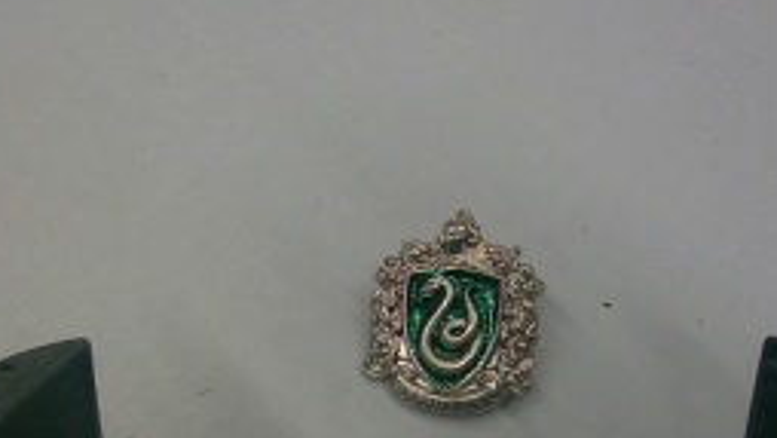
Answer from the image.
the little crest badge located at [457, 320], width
It's about 32 millimetres across.
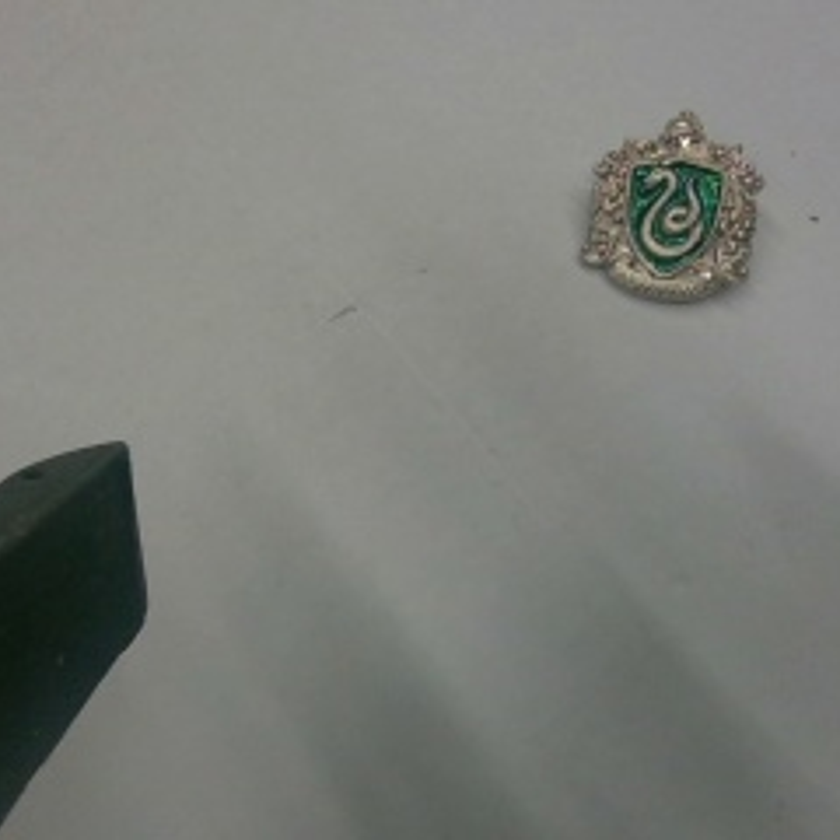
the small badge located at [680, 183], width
It's about 32 millimetres across.
